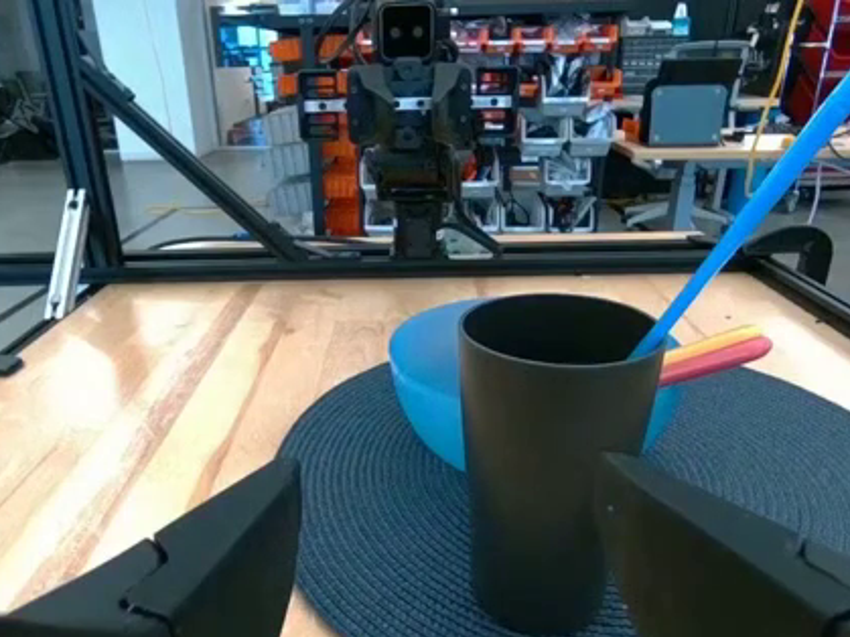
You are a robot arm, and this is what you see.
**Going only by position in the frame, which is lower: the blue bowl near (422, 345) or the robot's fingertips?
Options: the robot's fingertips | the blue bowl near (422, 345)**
the robot's fingertips

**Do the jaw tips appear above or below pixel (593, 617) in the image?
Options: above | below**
above

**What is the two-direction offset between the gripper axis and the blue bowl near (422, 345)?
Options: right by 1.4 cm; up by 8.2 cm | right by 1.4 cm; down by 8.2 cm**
right by 1.4 cm; down by 8.2 cm

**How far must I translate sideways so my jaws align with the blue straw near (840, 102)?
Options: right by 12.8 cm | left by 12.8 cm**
right by 12.8 cm

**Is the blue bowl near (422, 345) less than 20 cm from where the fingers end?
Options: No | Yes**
No

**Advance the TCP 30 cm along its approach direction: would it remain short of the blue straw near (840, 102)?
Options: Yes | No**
No

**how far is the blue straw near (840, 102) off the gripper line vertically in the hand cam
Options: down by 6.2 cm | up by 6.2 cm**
up by 6.2 cm

